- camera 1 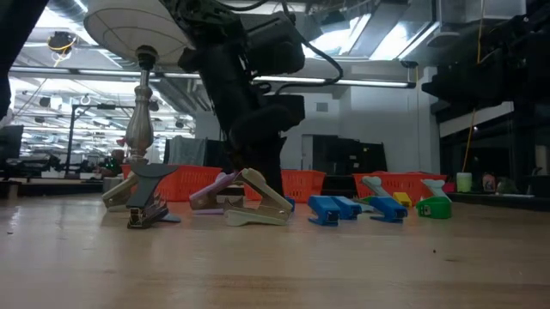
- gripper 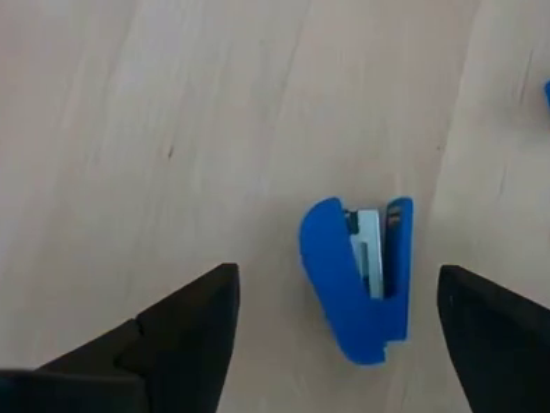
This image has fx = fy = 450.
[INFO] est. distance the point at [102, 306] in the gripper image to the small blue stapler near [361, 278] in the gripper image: 0.07 metres
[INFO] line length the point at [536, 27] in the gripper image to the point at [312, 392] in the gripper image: 0.12 metres
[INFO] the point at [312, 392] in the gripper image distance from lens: 0.12 metres
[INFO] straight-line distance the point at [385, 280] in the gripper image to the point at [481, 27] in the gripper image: 0.08 metres
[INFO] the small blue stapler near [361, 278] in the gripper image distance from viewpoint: 0.10 metres
